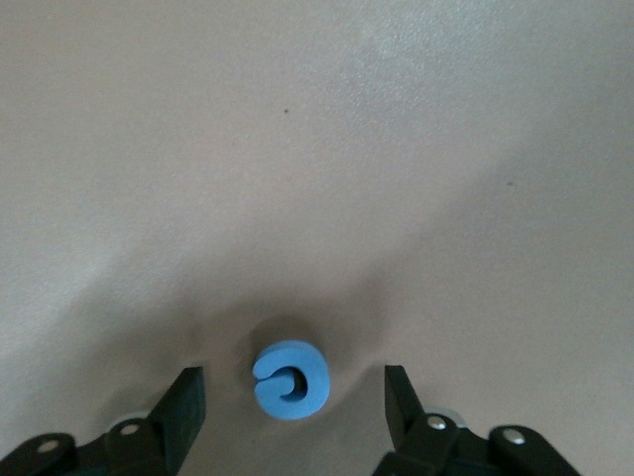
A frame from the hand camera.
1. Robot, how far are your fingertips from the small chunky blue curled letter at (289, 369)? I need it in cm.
0.6 cm
